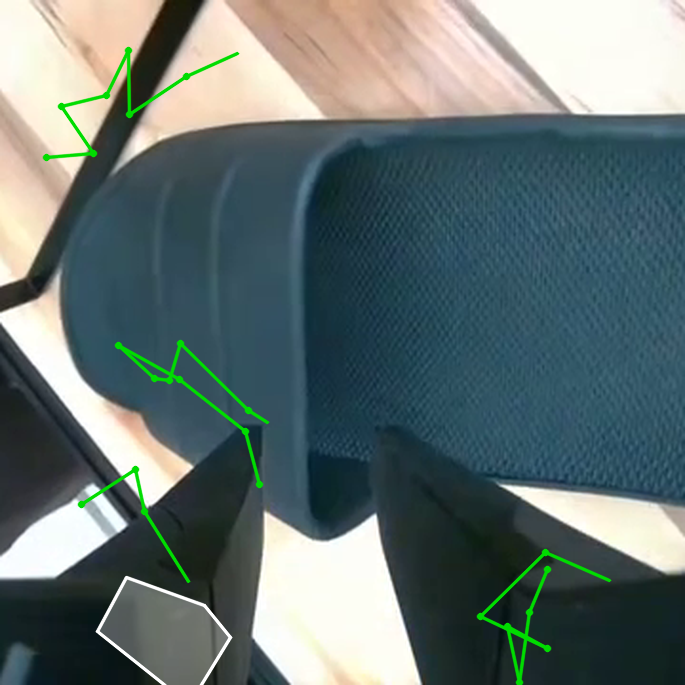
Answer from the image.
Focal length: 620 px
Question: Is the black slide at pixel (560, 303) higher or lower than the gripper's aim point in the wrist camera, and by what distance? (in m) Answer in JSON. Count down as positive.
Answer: {"down_m": -0.015}

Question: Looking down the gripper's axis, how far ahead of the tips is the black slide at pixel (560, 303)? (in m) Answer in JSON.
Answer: {"answer_m": 0.039}

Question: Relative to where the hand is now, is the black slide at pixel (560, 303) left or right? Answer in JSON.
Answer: {"answer": "right"}

